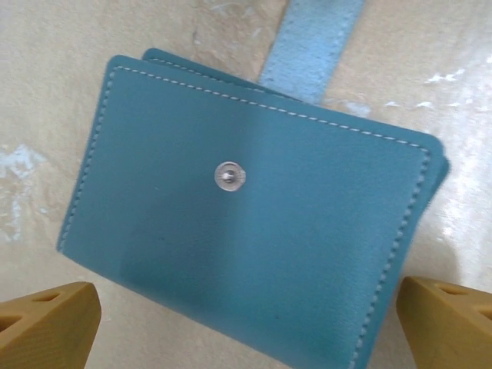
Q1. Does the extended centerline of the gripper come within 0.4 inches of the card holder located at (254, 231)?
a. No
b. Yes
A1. a

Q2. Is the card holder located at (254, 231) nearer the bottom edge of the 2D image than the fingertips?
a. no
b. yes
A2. a

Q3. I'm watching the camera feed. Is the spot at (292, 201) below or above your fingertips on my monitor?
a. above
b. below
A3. a

